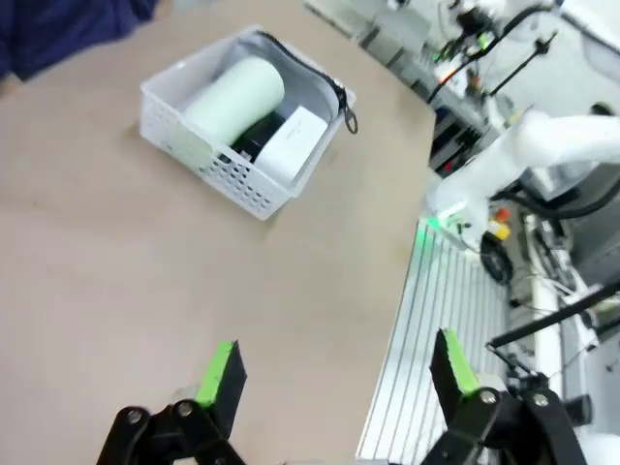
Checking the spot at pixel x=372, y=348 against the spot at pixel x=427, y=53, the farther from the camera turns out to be the spot at pixel x=427, y=53.
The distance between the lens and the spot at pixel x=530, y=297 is 828 mm.
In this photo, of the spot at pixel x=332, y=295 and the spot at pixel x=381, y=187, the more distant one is the spot at pixel x=381, y=187.
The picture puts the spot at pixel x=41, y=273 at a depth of 256 mm.
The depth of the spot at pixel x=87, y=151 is 334 mm.
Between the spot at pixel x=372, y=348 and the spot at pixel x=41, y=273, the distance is 379 mm.
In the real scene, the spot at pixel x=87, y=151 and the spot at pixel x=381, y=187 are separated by 450 mm, point to point.
